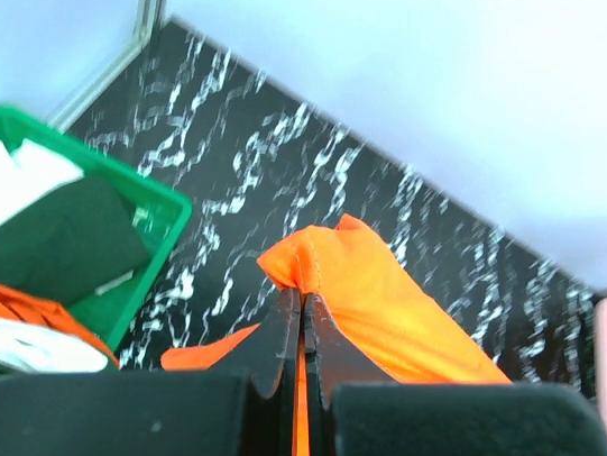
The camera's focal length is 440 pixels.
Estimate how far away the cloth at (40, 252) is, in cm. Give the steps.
Physical span ≈ 11.0 cm
Edges: (19, 213), (68, 303)
Span in the image = √((68 − 19)² + (303 − 213)²) = 102 px
Distance from the camera = focal length × physical span ÷ span in the image = 440 × 11.0 ÷ 102 = 47.5 cm
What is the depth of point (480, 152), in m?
0.749
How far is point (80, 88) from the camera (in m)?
0.607
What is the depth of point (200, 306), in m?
0.564
